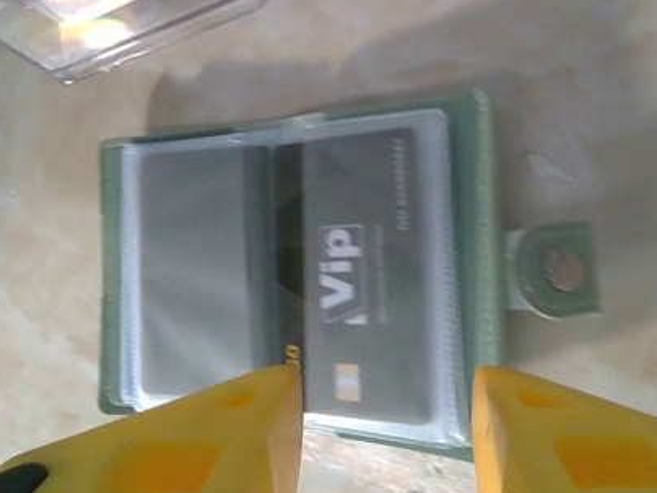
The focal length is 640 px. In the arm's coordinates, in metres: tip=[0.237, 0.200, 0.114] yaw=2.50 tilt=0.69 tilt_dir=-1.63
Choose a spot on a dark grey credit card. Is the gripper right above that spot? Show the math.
Dark grey credit card: pixel (368, 272)
Going straight down, the gripper lands at: (534, 311)
Gap right in the picture ≈ -0.047 m
Gap up in the picture ≈ 0.011 m
Picture right, in the arm's axes = (cos(yaw), sin(yaw)) = (cos(2.50), sin(2.50)) = (-0.801, 0.598)
Picture up, in the arm's axes = (-sin(yaw), cos(yaw)) = (-0.598, -0.801)
Move = gap right × picture right + gap up × picture up = -0.047 × (-0.801, 0.598) + 0.011 × (-0.598, -0.801) = (0.031, -0.037) m
Goal = tip + move = (0.237, 0.200) + (0.031, -0.037) = (0.268, 0.163) m
Distance to move = √(0.031² + (-0.037)²) = 0.048 m
Lined up (within 0.02 m)? 0.048 ≥ 0.02, so no
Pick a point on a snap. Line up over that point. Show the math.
Snap: pixel (556, 272)
Going straight down, the gripper lands at: (534, 311)
Gap right in the picture ≈ 0.014 m
Gap up in the picture ≈ 0.014 m
Picture right, in the arm's axes = (cos(yaw), sin(yaw)) = (cos(2.50), sin(2.50)) = (-0.801, 0.598)
Picture up, in the arm's axes = (-sin(yaw), cos(yaw)) = (-0.598, -0.801)
Move = gap right × picture right + gap up × picture up = 0.014 × (-0.801, 0.598) + 0.014 × (-0.598, -0.801) = (-0.020, -0.003) m
Goal = tip + move = (0.237, 0.200) + (-0.020, -0.003) = (0.217, 0.197) m
Distance to move = √((-0.020)² + (-0.003)²) = 0.02022 m
Lined up already (within 0.02 m)? 0.02022 ≥ 0.02, so no
